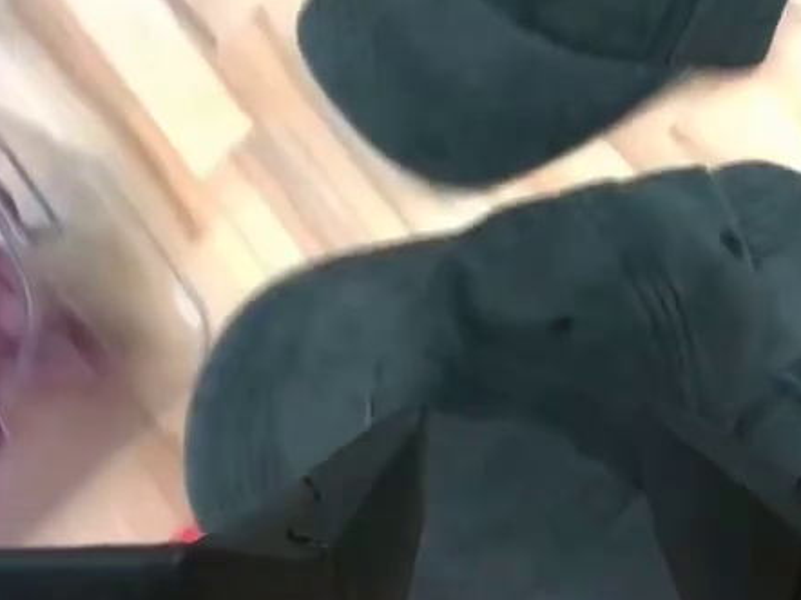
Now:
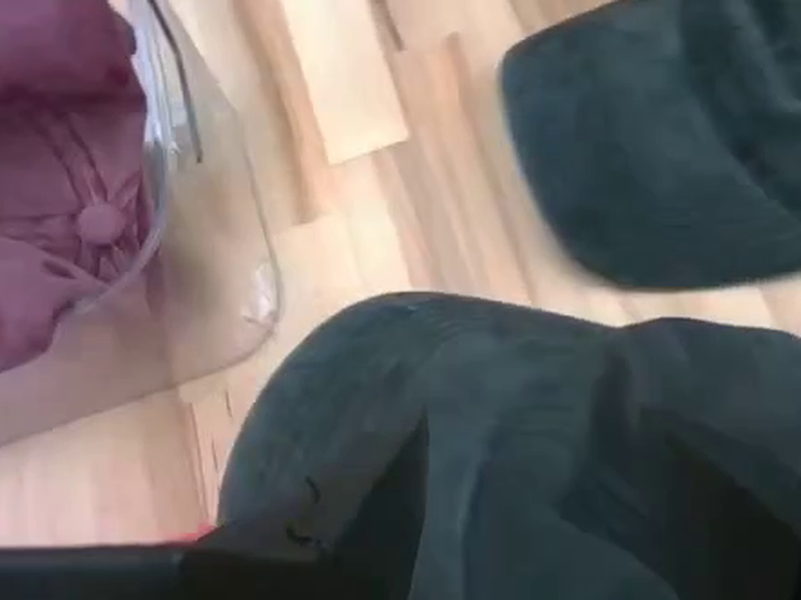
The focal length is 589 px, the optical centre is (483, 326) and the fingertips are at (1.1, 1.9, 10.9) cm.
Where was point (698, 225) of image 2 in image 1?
[520, 106]
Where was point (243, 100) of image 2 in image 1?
[102, 145]
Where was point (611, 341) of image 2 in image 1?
[453, 250]
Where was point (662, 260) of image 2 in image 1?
[503, 149]
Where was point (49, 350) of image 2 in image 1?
[6, 440]
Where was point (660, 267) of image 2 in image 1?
[504, 156]
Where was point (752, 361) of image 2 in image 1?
[576, 224]
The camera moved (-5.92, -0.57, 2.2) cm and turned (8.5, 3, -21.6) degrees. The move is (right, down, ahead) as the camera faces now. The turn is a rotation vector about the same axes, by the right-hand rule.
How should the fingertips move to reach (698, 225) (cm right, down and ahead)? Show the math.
Match in image 1: (520, 106)
Lens distortion: small
With the camera's turn undone = (520, 106) rotated by (-8.5, -3, 21.6) degrees = (548, 222)
Shift in x = 548 − 698 = -150 px
Pixels from centre = 548 − 483 = 65 px
Depth = (focal length × move right − pixels from centre × move ahead) / shift = (589 × (-5.92) − 65 × 2.2) / (-150) = (-3486.88 − 143) / (-150) = -3629.88 / (-150) = 24.2 cm
Right of the camera = (x − centre x) × depth / focal length = (698 − 483) × 24.2 / 589 = 8.8 cm
Down from the camera = (y − centre y) × depth / focal length = (225 − 326) × 24.2 / 589 = -4.1 cm
Offset = (right, down, depth) − fingertips = (8.8, -4.1, 24.2) − (1.1, 1.9, 10.9) = (7.7, -6.0, 13.3) cm
Between the fingers? no
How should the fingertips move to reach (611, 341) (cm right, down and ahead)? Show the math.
Match in image 1: (453, 250)
Lens distortion: small
With the camera's turn undone = (453, 250) rotated by (-8.5, -3, 21.6) degrees = (437, 324)
Shift in x = 437 − 611 = -174 px
Pixels from centre = 437 − 483 = -46 px
Depth = (focal length × move right − pixels from centre × move ahead) / shift = (589 × (-5.92) − (-46) × 2.2) / (-174) = (-3486.88 − (-101.2)) / (-174) = -3385.68 / (-174) = 19.5 cm
Right of the camera = (x − centre x) × depth / focal length = (611 − 483) × 19.5 / 589 = 4.2 cm
Down from the camera = (y − centre y) × depth / focal length = (341 − 326) × 19.5 / 589 = 0.5 cm
Offset = (right, down, depth) − fingertips = (4.2, 0.5, 19.5) − (1.1, 1.9, 10.9) = (3.1, -1.4, 8.6) cm
Between the fingers? no
